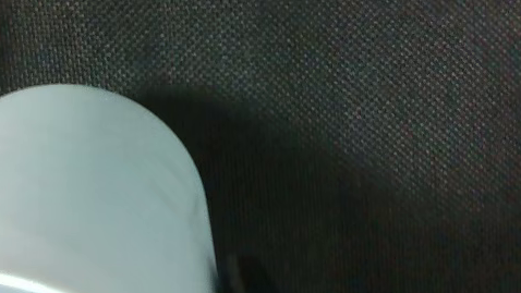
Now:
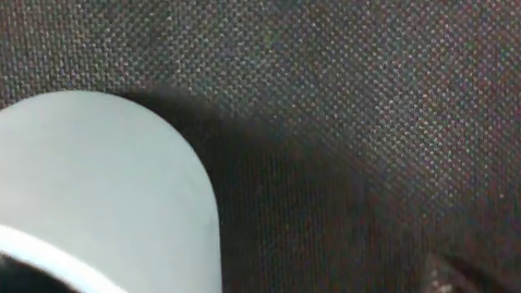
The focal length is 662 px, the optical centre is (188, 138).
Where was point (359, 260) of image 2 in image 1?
[333, 250]
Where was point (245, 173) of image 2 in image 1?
[230, 172]
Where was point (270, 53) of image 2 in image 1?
[251, 66]
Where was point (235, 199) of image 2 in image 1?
[222, 195]
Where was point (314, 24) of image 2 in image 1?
[289, 40]
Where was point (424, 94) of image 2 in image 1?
[387, 101]
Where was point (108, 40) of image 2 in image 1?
[108, 55]
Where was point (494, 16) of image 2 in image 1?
[448, 32]
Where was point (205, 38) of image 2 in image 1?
[193, 52]
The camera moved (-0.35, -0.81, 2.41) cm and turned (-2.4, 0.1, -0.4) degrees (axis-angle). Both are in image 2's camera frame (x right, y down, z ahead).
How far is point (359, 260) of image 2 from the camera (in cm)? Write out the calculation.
Same point in image 1: (333, 250)
Lens distortion: small
With the camera's turn undone = (333, 250) rotated by (2.4, -0.1, 0.4) degrees = (330, 223)
Shift in y = 223 - 260 = -37 px
Pixels from centre = 223 - 138 = 85 px
Depth = (focal length * move down - pixels from centre * move ahead) / shift = (662 * (-0.81) - 85 * 2.41) / (-37) = (-536.22 - 204.85) / (-37) = -741.07 / (-37) = 20.0 cm
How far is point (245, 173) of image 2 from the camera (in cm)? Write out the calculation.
Same point in image 1: (230, 172)
Lens distortion: small
With the camera's turn undone = (230, 172) rotated by (2.4, -0.1, 0.4) degrees = (229, 145)
Shift in y = 145 - 173 = -28 px
Pixels from centre = 145 - 138 = 7 px
Depth = (focal length * move down - pixels from centre * move ahead) / shift = (662 * (-0.81) - 7 * 2.41) / (-28) = (-536.22 - 16.87) / (-28) = -553.09 / (-28) = 19.8 cm
